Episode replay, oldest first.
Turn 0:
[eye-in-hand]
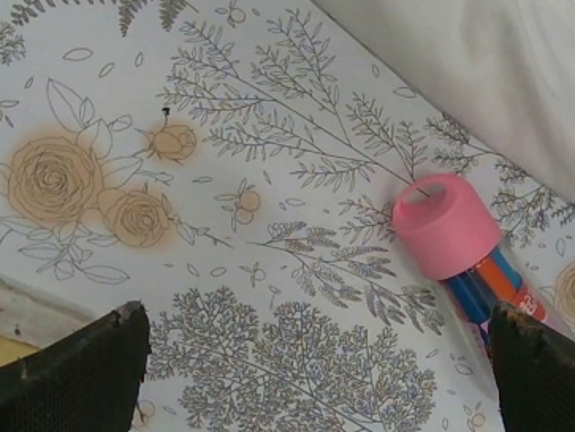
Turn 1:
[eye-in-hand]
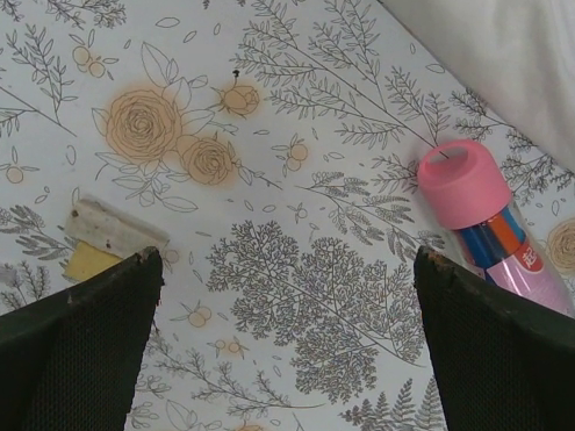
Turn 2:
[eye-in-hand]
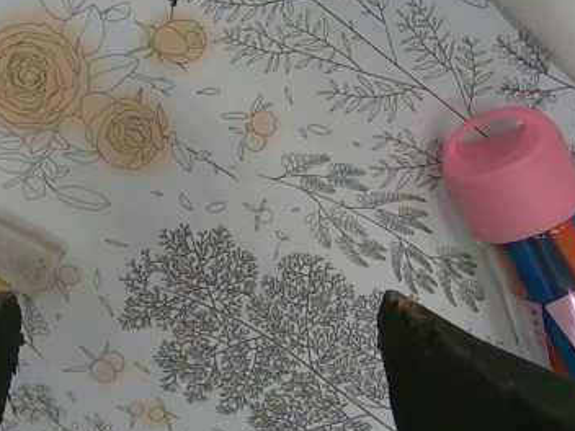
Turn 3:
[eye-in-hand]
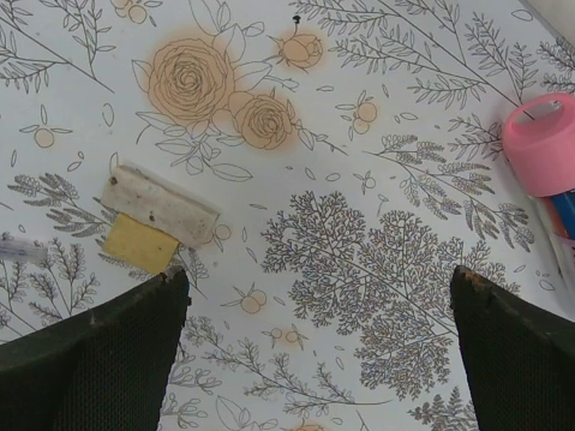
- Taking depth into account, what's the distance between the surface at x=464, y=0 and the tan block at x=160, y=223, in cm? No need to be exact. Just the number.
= 19
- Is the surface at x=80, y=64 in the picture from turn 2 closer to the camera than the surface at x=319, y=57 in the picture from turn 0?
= Yes
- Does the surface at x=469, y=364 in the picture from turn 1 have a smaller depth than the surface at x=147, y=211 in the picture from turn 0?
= Yes
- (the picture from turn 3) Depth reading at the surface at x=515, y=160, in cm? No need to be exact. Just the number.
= 22
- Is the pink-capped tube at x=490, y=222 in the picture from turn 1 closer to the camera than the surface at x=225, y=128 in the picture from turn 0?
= Yes
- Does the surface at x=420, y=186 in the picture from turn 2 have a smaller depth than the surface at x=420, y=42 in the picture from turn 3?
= No
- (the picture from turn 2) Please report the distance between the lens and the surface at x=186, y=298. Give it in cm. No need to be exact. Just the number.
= 26
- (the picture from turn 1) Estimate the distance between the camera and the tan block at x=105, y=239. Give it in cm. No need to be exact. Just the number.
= 26
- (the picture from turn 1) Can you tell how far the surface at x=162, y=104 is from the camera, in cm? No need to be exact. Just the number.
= 25
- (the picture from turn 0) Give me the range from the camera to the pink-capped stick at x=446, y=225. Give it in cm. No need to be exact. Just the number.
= 27
